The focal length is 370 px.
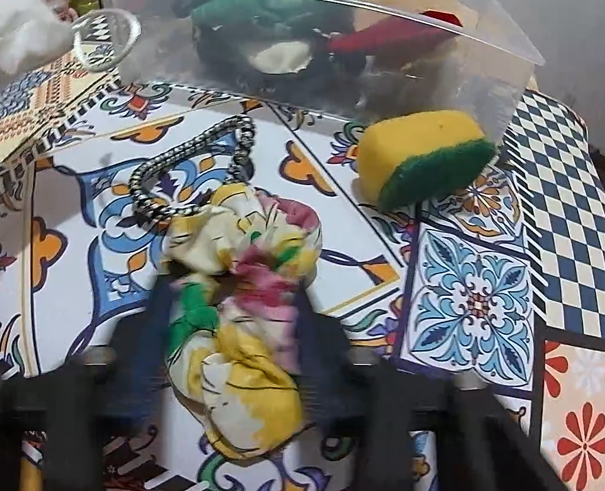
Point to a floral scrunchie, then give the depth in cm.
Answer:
(241, 280), 11.2 cm

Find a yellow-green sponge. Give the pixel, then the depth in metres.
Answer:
(419, 156), 0.139 metres

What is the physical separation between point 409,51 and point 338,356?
14.4 centimetres

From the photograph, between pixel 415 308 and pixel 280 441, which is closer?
pixel 280 441

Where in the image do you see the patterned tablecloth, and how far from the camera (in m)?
(478, 298), 0.144 m

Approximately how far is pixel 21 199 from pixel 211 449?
0.15 meters

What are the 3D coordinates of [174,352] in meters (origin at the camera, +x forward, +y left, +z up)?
(0.101, 0.036, -0.032)

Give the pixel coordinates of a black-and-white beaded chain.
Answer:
(193, 162)

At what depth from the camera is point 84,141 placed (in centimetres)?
17.7

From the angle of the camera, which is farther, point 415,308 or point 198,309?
point 415,308

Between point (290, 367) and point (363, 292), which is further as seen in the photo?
point (363, 292)

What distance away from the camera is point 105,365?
0.07m

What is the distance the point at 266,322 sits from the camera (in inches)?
4.03

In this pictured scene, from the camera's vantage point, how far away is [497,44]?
13.9 centimetres

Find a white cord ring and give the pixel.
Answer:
(105, 38)

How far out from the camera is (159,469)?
0.09 m

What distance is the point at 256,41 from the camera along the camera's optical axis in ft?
0.57

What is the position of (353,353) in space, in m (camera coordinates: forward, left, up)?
(0.086, -0.013, -0.026)

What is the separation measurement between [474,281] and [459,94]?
92 mm

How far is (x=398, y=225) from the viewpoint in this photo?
0.16 m

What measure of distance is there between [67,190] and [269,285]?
0.395ft

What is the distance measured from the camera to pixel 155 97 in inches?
8.19
